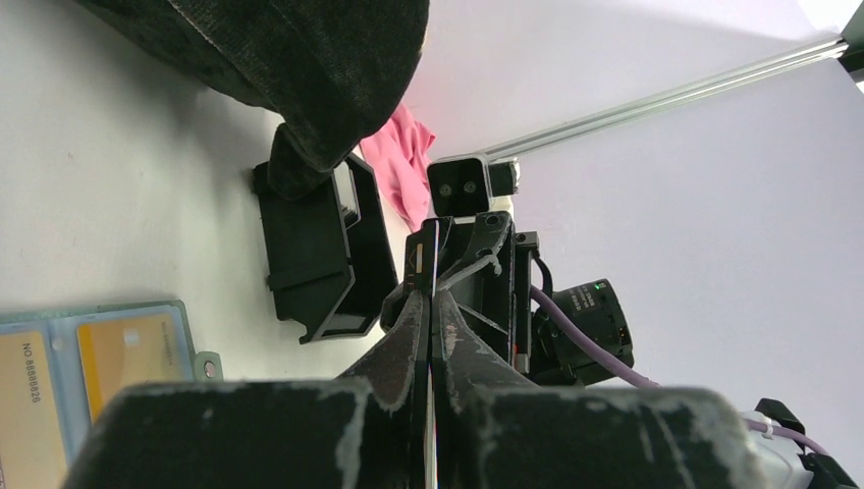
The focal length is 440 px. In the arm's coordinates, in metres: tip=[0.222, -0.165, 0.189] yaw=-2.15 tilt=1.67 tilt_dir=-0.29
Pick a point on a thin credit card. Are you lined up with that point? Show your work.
Thin credit card: pixel (130, 356)
Going straight down, the gripper lands at: (37, 409)
Gap right in the image ≈ 0.017 m
Gap up in the image ≈ 0.045 m
Image right, in the arm's axes = (cos(yaw), sin(yaw)) = (cos(-2.15), sin(-2.15)) = (-0.547, -0.837)
Image up, in the arm's axes = (-sin(yaw), cos(yaw)) = (0.837, -0.547)
Move = gap right · image right + gap up · image up = 0.017 · (-0.547, -0.837) + 0.045 · (0.837, -0.547) = (0.028, -0.039) m
New position = tip + move = (0.222, -0.165) + (0.028, -0.039) = (0.250, -0.204) m
Distance to move = √(0.028² + (-0.039)²) = 0.048 m
Lined up (within 0.02 m)? 0.048 ≥ 0.02, so no
